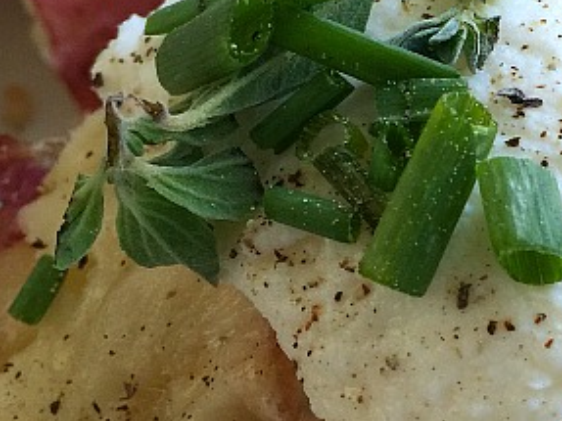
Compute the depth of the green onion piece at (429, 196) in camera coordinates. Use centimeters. 12.8 cm
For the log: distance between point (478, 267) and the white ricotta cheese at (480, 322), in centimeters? 0.3 cm
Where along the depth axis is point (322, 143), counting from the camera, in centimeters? 13.5 cm
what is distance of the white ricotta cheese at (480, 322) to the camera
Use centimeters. 12.9 cm
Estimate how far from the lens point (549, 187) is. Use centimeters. 13.0 cm
